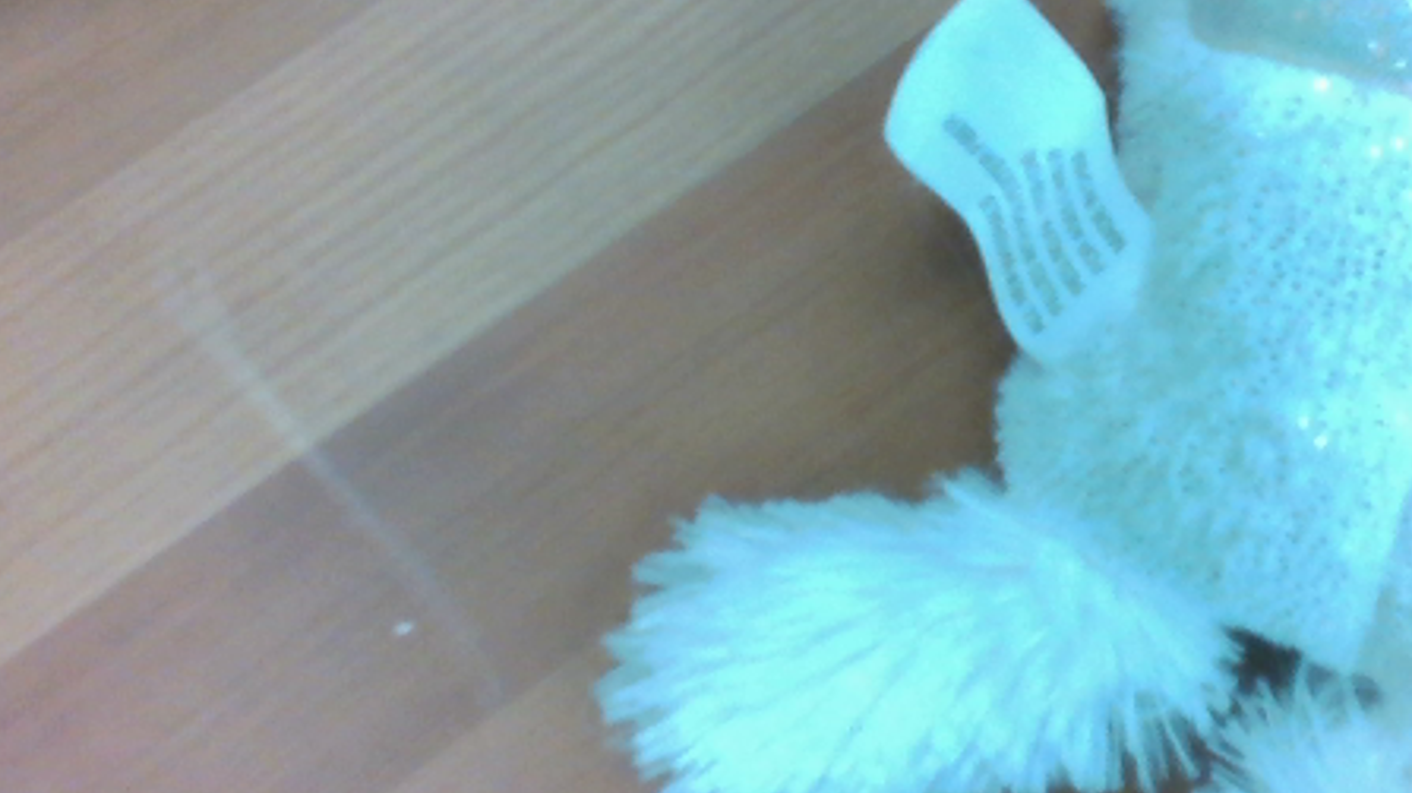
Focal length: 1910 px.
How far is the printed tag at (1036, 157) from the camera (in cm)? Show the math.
Actual size ≈ 2.6 cm
Endpoints: (953, 211), (1107, 111)
Size in the image = √((1107 - 953)² + (211 - 111)²) = 184 px
Distance = focal length × actual size / size in the image = 1910 × 2.6 / 184 = 27.0 cm
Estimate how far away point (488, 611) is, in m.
0.30
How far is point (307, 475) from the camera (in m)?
0.30
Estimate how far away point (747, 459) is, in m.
0.30
